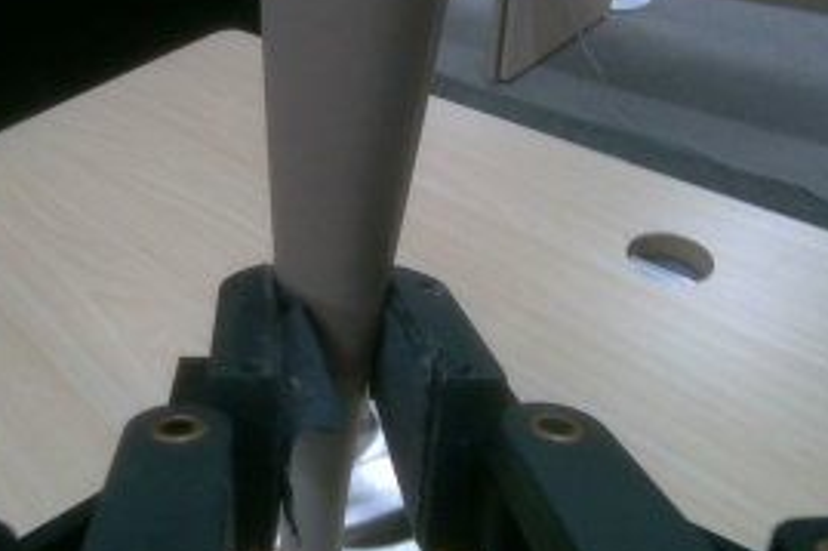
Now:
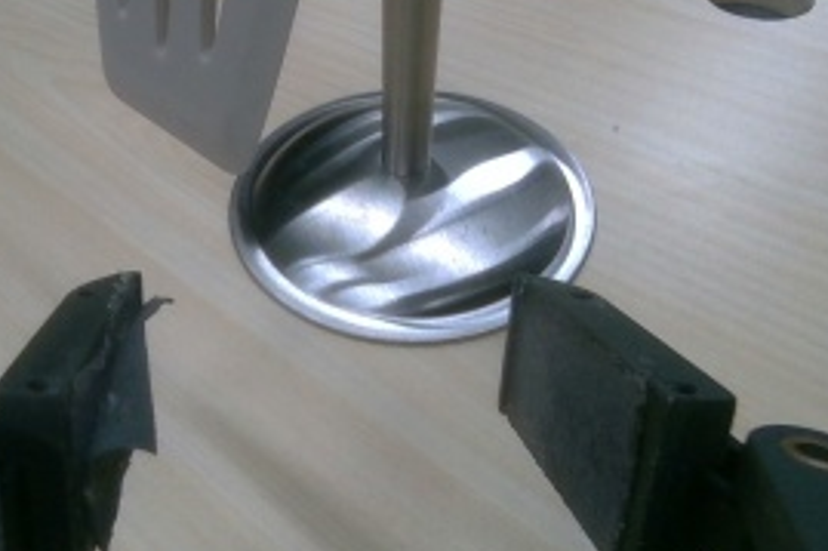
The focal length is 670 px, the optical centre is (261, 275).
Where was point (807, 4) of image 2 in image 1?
[708, 270]
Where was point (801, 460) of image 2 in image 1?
on the gripper
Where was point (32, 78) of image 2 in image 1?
[76, 289]
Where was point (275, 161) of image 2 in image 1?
hidden
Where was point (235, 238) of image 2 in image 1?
hidden
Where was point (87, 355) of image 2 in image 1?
on the gripper
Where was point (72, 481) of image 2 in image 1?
on the gripper
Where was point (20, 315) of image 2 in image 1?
[47, 512]
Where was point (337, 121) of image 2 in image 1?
hidden
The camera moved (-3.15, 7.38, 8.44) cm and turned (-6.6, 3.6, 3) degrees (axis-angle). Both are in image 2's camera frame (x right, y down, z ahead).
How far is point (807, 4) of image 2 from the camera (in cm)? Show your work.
Same point in image 1: (708, 270)
Lens distortion: small
Corrected for the turn = (708, 270) rotated by (6.6, -3.6, -3) degrees = (650, 172)
Shift in y = 172 - 4 = 168 px
Pixels from centre = 172 - 275 = -103 px
Depth = (focal length * move down - pixels from centre * move ahead) / shift = (670 * 7.38 - (-103) * 8.44) / 168 = (4944.6 - (-869.32)) / 168 = 5813.92 / 168 = 34.6 cm
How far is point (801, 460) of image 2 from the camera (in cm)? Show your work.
Same point in image 1: it moves with the camera, so can't triangulate
Depth ~ 6.4 cm
